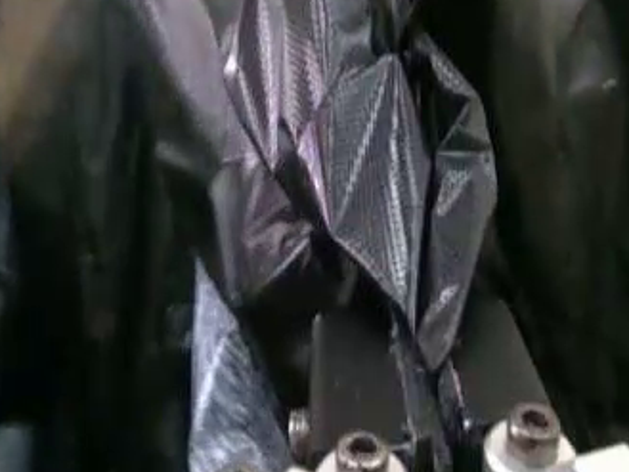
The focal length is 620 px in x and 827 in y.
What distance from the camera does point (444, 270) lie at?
11.4 cm

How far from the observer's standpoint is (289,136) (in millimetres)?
119

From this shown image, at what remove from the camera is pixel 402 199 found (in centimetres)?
11.4

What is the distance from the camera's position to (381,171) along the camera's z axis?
0.115 meters

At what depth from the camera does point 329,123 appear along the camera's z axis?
0.382 feet
